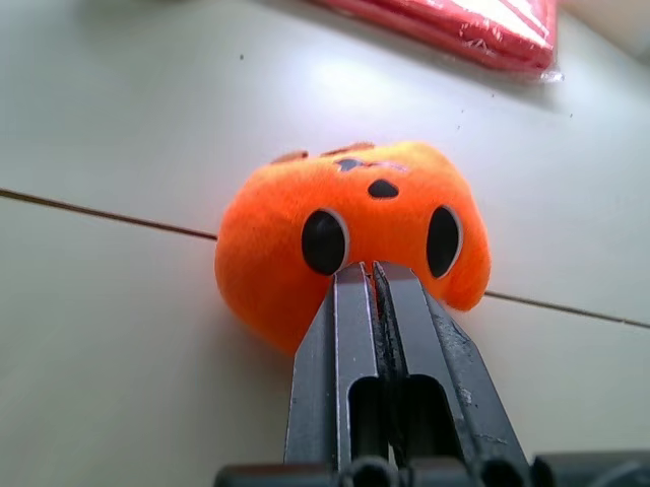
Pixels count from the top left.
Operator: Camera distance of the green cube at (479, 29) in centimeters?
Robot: This image doesn't seem to have a green cube in it.
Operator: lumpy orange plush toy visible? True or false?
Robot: True.
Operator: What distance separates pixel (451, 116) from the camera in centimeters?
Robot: I'd say 25.3 cm.
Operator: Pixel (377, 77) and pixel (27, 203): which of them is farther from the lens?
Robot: Pixel (377, 77) is farther.
